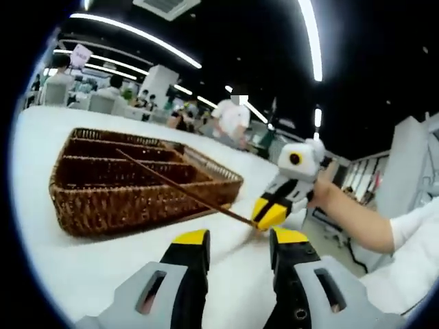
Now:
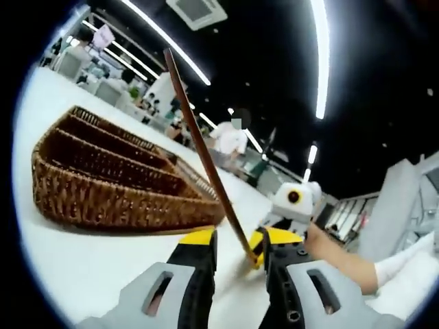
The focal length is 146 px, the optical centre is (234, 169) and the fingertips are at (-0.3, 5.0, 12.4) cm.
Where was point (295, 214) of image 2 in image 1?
[300, 174]
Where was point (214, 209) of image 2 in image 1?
[226, 187]
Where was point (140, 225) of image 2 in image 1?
[160, 217]
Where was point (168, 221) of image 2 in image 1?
[185, 207]
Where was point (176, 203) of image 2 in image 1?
[190, 189]
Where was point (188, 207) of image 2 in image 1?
[201, 191]
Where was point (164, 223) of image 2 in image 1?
[182, 210]
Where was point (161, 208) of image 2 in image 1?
[177, 197]
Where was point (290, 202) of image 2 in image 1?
[292, 164]
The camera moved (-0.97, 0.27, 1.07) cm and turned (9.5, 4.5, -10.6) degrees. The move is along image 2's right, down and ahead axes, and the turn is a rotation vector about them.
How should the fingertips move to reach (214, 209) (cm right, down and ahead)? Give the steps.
Same point in image 1: (226, 187)
Lens distortion: small
With the camera's turn undone = (226, 187) rotated by (-9.5, -4.5, 10.6) degrees = (208, 209)
Parallax in x = 208 - 214 = -6 px, too small to triangulate
Depth ≈ 24.6 cm
Right of the camera ≈ -3.5 cm
Down from the camera ≈ 7.0 cm
From the fingertips = (right, down, depth) - fingertips = (-3.5, 7.0, 24.6) - (-0.3, 5.0, 12.4) = (-3.2, 2.0, 12.2) cm
Would the fingertips close on that exact spot? no
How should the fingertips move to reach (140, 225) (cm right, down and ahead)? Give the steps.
Same point in image 1: (160, 217)
Lens distortion: too large to triangulate
Depth ≈ 13.0 cm
Right of the camera ≈ -10.6 cm
Down from the camera ≈ 6.4 cm
From the fingertips = (right, down, depth) - fingertips = (-10.6, 6.4, 13.0) - (-0.3, 5.0, 12.4) = (-10.3, 1.4, 0.6) cm
Would the fingertips close on that exact spot? no
